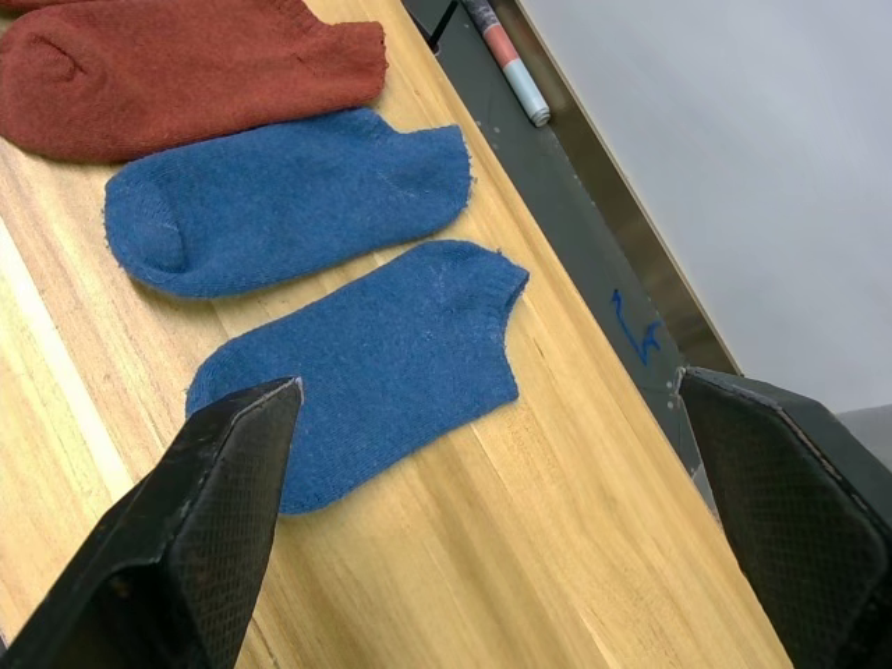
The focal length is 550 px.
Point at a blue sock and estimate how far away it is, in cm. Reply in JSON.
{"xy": [397, 356], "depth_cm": 25.9}
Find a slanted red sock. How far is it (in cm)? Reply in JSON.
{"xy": [109, 80], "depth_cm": 24.3}
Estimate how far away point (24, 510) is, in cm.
18.8
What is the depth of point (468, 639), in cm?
23.6
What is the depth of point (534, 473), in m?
0.274
